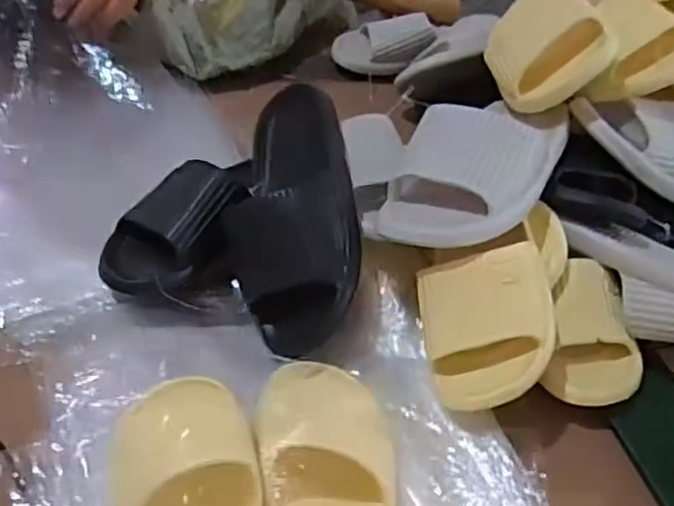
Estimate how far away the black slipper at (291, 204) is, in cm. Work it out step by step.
Edge pixels: (270, 99), (317, 350)
Actual size across the view: about 22.6 cm
Size in the image = sqrt((317 - 270)^2 + (350 - 99)^2) = 255 px
Focal length: about 660 px
Depth = focal length * actual size / size in the image = 660 * 22.6 / 255 = 58.5 cm
